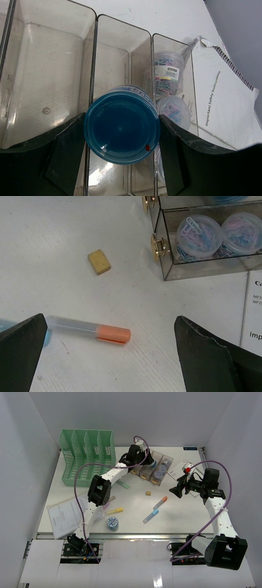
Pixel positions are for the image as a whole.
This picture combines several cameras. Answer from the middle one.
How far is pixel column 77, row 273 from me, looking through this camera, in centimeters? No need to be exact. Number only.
36
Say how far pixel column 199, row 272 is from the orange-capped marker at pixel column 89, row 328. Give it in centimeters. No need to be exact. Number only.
17
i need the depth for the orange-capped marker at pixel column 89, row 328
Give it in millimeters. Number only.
321
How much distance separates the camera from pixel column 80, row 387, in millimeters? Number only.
310
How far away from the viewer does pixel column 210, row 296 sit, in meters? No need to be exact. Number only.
0.36
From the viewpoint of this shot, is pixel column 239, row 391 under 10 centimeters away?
yep
